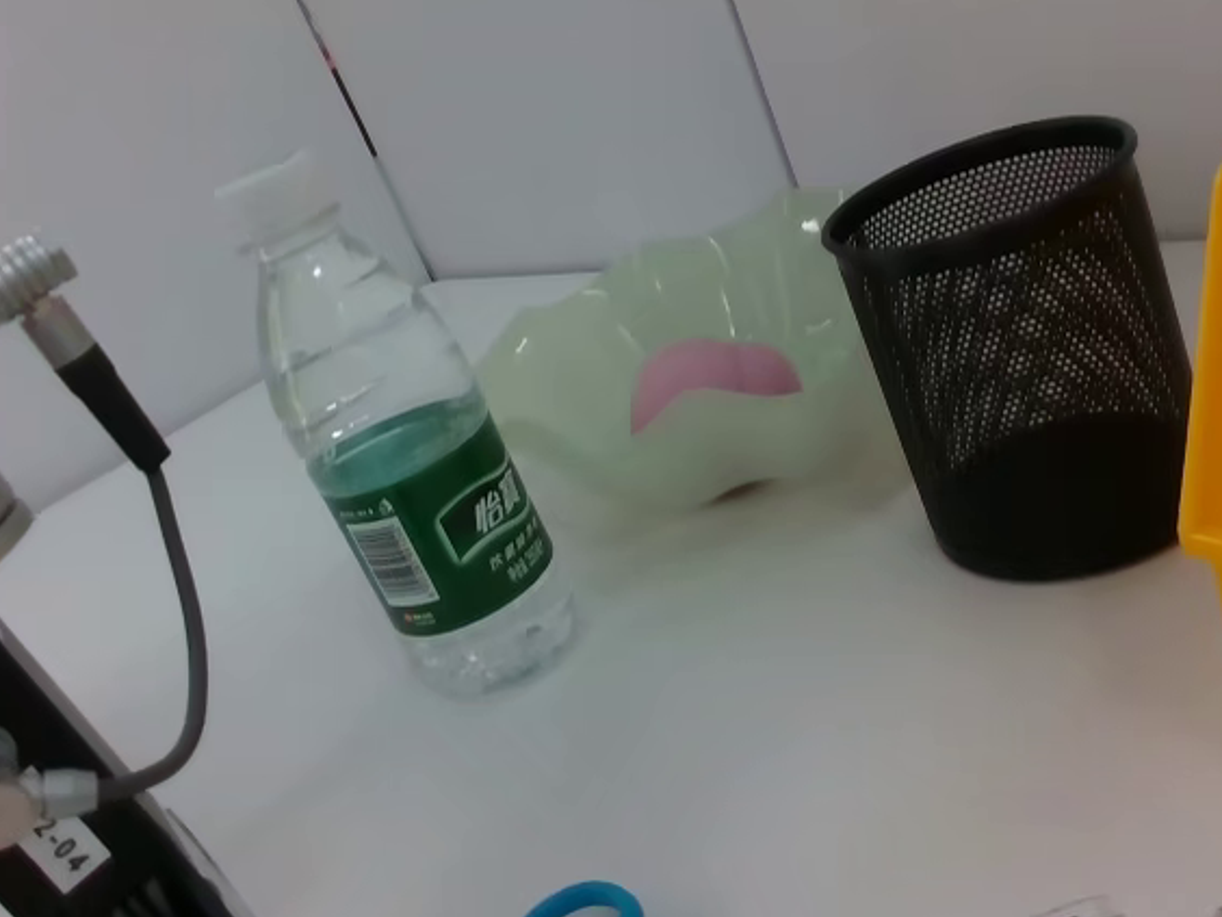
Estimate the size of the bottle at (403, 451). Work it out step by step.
True size ≈ 17.6 cm
Endpoints: (264, 172), (518, 680)
Size in pixels = sqrt((518 - 264)^2 + (680 - 172)^2) = 568 px
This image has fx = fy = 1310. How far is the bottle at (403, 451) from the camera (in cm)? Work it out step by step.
Distance from the camera = focal length * true size / size in pixels = 1310 * 17.6 / 568 = 40.6 cm
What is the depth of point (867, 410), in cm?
43.5
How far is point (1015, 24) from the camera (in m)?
0.532
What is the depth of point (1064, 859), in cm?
27.4
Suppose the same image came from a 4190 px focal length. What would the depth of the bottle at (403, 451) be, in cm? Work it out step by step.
Distance from the camera = focal length * true size / size in pixels = 4190 * 17.6 / 568 = 129.8 cm
